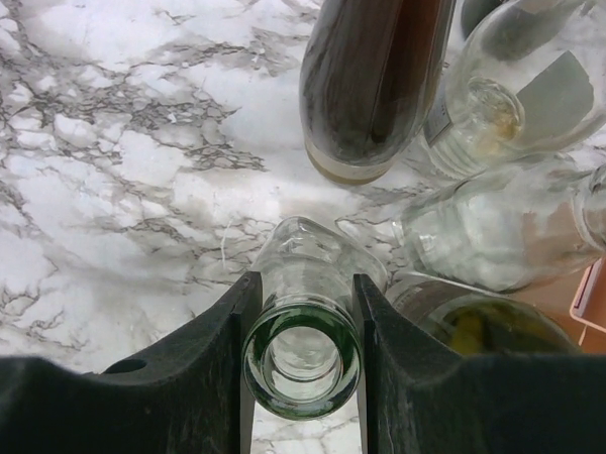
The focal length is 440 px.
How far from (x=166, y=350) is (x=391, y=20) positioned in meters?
0.118

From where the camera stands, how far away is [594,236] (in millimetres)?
121

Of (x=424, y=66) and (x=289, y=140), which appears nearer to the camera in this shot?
(x=424, y=66)

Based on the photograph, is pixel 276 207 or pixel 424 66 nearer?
pixel 424 66

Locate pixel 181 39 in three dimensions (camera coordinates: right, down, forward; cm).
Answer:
(-10.4, -16.1, 38.0)

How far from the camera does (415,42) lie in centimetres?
14.9

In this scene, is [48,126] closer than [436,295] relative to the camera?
No

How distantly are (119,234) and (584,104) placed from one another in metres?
0.343

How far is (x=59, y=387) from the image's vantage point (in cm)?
4.1

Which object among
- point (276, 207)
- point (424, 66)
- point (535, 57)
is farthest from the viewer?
point (276, 207)

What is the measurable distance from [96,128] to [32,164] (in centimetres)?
6.2

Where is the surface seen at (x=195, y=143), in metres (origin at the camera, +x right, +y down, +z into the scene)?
(-0.090, -0.070, 0.376)

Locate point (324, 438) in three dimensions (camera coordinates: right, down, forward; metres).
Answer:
(0.018, 0.175, 0.360)

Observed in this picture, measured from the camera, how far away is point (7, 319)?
37.5 cm

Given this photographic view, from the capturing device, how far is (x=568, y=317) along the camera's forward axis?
0.902 feet

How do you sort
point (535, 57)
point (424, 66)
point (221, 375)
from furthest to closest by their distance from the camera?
point (535, 57), point (424, 66), point (221, 375)

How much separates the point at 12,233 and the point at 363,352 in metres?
0.373

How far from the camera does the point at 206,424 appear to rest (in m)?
0.077

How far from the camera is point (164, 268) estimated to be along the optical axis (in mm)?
372

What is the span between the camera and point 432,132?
1.055 ft

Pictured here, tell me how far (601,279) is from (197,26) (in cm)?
39.9

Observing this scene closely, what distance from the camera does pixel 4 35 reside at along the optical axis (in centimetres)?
38.7

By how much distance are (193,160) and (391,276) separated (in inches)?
7.58
